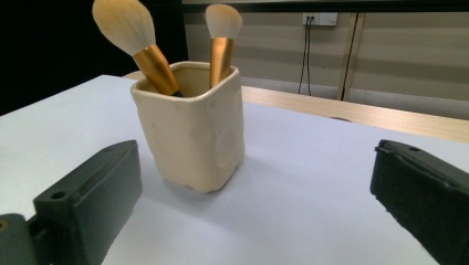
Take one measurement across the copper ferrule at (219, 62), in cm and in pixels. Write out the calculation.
Physical span ≈ 1.9 cm
Edges: (210, 62), (230, 63)
Span in the image = sqrt((230 - 210)^2 + (63 - 62)^2) = 20 px
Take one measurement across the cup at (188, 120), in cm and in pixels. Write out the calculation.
Physical span ≈ 13.5 cm
Edges: (183, 62), (194, 189)
Span in the image = sqrt((194 - 183)^2 + (189 - 62)^2) = 127 px
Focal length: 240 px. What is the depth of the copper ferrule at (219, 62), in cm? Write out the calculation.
Depth = focal length * physical span / span in the image = 240 * 1.9 / 20 = 22.8 cm
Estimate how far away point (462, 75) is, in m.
1.105
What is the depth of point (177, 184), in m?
0.259
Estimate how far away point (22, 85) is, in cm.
88.3
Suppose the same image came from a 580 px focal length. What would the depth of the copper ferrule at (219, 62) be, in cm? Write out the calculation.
Depth = focal length * physical span / span in the image = 580 * 1.9 / 20 = 55.1 cm
